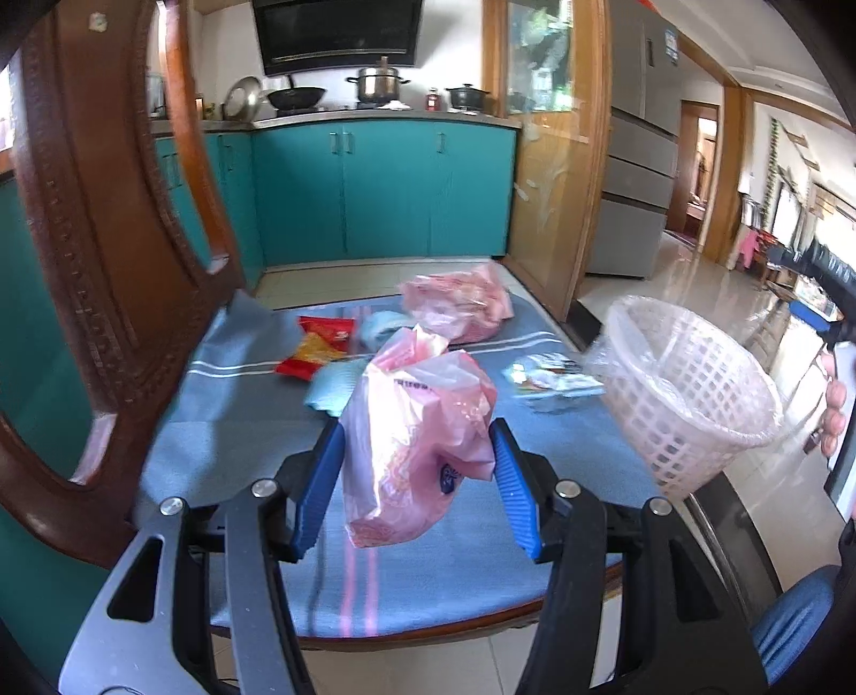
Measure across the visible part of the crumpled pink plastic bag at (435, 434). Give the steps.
Physical span ~ 4.7 cm
Opposite edges: (346, 438), (488, 432)
Apparent span = sqrt((488 - 346)**2 + (438 - 432)**2) = 142 px
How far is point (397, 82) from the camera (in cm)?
129.8
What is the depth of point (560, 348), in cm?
35.8
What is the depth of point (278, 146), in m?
1.201
